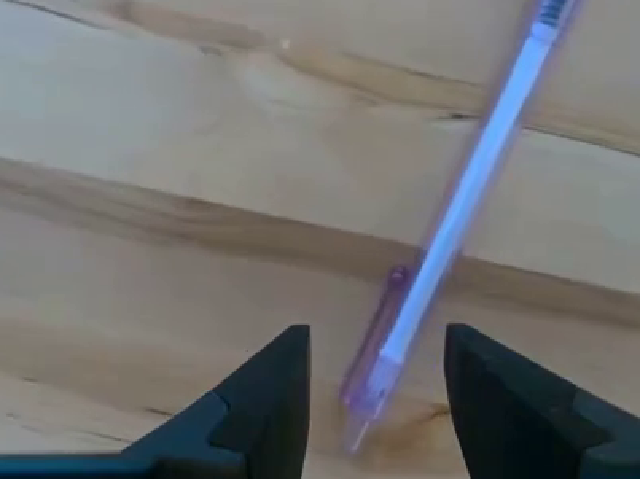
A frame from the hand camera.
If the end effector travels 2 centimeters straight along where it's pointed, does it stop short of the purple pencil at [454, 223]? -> yes
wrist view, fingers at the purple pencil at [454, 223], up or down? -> up
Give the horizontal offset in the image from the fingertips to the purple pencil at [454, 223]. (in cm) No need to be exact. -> right 2
